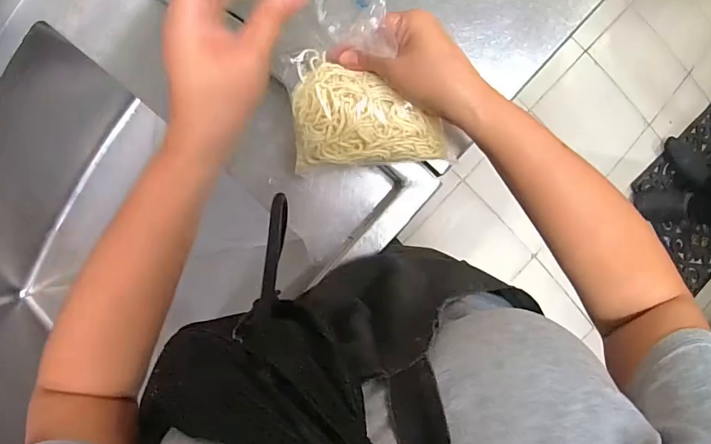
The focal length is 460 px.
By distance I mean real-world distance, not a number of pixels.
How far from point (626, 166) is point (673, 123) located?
0.831 ft

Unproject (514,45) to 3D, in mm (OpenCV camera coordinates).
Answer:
(157, -180, 412)

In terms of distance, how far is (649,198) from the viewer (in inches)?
47.13

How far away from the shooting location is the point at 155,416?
0.208m

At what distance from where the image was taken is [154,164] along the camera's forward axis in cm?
25.8

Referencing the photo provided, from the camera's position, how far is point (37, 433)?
0.750ft

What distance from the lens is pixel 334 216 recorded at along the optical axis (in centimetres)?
44.0

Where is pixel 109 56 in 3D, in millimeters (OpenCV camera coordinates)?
(-280, -208, 458)

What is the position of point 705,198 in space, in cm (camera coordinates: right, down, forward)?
(113.6, -14.0, 116.7)

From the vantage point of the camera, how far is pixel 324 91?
0.356 m

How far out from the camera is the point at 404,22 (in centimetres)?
32.1

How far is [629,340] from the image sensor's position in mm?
280

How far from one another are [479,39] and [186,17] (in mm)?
292

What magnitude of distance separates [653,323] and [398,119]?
245mm

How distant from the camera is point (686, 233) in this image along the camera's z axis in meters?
1.197
